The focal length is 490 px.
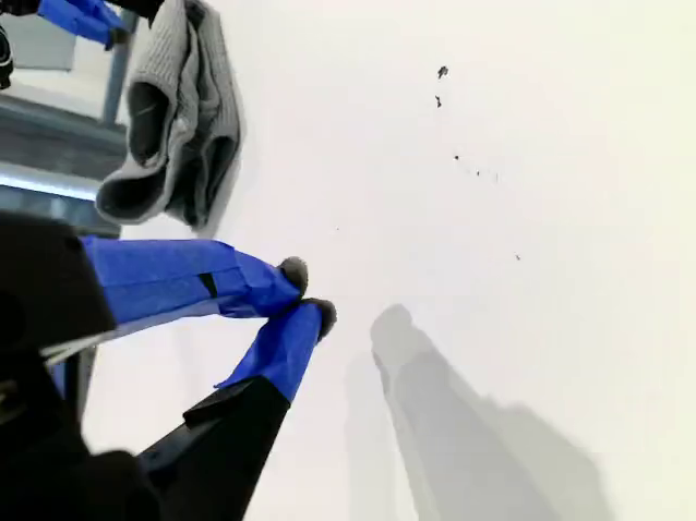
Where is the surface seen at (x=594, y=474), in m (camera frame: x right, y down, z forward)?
(0.046, 0.040, 0.091)

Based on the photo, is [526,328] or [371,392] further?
[371,392]

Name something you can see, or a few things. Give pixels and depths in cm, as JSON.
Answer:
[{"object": "towel", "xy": [179, 109], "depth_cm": 30.0}]

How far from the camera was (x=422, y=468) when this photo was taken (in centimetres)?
13.0

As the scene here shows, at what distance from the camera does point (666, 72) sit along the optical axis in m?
0.09

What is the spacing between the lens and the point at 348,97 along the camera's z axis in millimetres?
187

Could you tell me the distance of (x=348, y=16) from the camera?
0.19m

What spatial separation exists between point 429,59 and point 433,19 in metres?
0.01

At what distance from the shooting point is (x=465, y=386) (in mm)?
121

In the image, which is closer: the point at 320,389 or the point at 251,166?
the point at 320,389

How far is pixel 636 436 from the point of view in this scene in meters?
0.09

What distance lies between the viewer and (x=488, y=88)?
126 mm

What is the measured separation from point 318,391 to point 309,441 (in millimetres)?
19

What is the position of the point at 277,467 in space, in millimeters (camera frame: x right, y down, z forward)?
(-29, 84, 202)

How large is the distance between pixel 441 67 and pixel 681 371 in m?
0.10

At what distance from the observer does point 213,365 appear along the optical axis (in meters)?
0.29

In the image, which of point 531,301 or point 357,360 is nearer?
point 531,301

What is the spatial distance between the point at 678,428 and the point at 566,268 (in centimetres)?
3.4
